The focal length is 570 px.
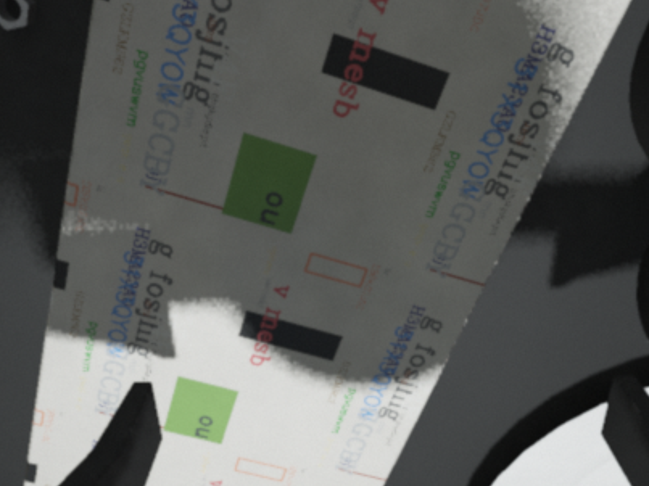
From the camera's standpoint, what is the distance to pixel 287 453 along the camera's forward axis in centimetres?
18.5

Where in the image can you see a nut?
(2, 13)

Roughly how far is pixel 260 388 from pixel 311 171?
0.071 meters

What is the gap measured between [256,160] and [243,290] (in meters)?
0.038

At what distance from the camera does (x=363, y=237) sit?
151mm

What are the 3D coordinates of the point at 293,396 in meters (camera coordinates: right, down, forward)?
(-0.009, 0.047, 0.175)

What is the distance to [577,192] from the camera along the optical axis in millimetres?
176

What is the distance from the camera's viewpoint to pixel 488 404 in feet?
0.701

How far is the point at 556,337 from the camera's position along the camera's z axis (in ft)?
0.657

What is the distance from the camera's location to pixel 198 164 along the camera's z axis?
5.62 inches

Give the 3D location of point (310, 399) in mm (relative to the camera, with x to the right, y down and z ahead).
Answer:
(-4, 48, 176)

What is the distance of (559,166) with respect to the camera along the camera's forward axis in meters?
0.173

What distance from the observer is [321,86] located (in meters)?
0.134

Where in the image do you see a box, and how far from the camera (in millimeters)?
(313,135), 139 millimeters
